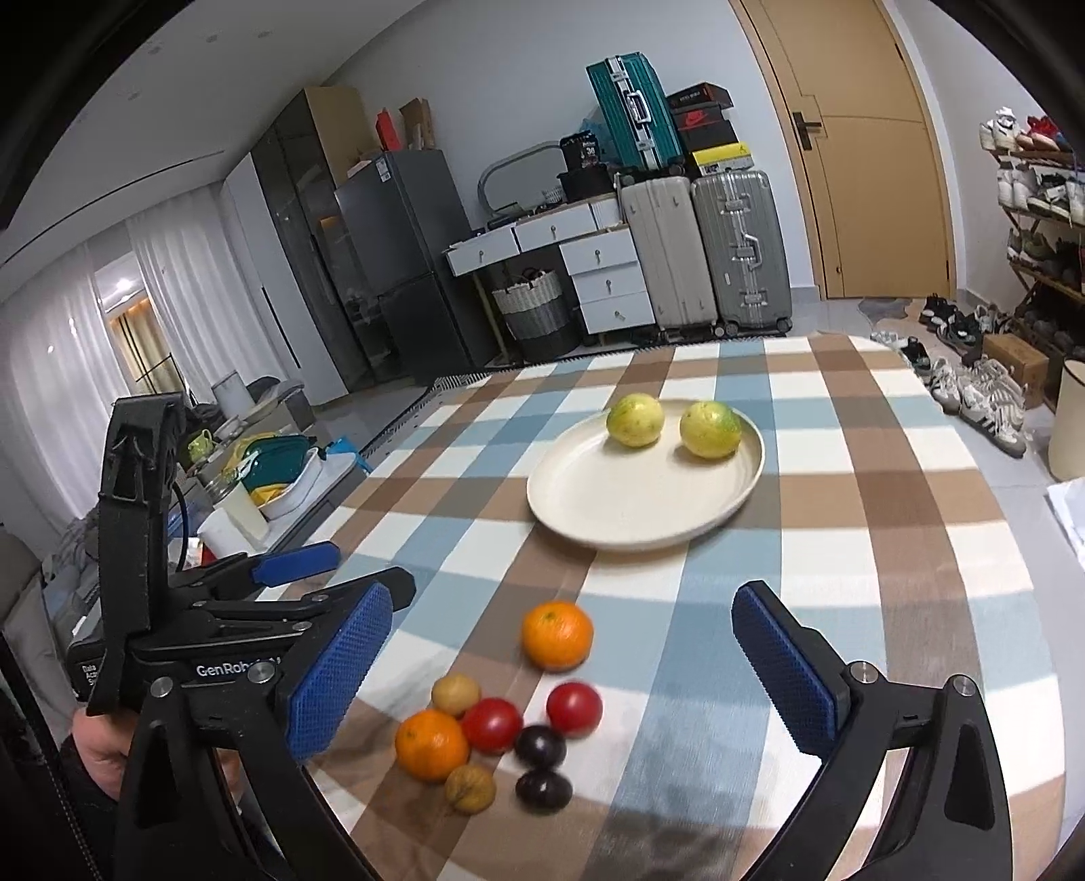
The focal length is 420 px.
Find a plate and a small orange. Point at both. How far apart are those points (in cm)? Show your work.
Plate: at (601, 493), depth ≈ 35.5 cm
Small orange: at (555, 634), depth ≈ 21.9 cm
Gap in the image plane ≈ 8.0 cm
Depth gap = 35.5 - 21.9 = 13.6 cm
Total distance = √(gap in the image plane² + depth gap²) = √(8.0² + 13.6²) = 15.8 cm
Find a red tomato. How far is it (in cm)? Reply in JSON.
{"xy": [574, 705], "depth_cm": 18.4}
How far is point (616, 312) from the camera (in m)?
1.94
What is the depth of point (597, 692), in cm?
19.4
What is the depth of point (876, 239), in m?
1.49
